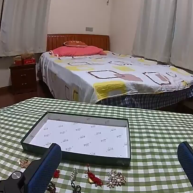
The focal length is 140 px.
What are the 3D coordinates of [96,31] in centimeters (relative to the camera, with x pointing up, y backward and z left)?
(143.4, -294.1, 3.5)

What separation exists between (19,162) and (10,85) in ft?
8.237

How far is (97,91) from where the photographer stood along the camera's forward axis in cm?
80.3

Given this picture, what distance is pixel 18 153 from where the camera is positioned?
38.3cm

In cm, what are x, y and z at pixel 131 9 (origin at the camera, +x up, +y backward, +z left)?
(169.6, -235.9, -60.8)

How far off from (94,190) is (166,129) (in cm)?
38.7

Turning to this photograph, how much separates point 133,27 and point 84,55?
1.059 m

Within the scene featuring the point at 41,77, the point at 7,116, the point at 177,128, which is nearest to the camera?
the point at 177,128

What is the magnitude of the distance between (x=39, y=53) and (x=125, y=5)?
6.295 feet

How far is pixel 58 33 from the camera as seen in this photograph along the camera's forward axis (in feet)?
8.454

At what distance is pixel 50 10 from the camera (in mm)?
2326

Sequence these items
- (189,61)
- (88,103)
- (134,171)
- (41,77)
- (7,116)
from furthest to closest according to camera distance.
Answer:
1. (41,77)
2. (189,61)
3. (88,103)
4. (7,116)
5. (134,171)

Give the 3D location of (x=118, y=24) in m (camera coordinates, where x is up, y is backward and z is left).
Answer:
(1.524, -2.769, -0.412)

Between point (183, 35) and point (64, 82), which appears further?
point (183, 35)

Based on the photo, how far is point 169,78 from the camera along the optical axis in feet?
4.163

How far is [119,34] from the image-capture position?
109.71 inches

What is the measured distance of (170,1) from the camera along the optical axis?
150.9 centimetres

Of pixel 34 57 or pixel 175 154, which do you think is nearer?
pixel 175 154

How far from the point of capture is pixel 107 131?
1.683 feet

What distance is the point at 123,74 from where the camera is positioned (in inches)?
43.04

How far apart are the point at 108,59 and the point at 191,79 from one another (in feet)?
3.726

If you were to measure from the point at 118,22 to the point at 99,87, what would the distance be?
250.6 centimetres

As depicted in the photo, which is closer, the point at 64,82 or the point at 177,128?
the point at 177,128
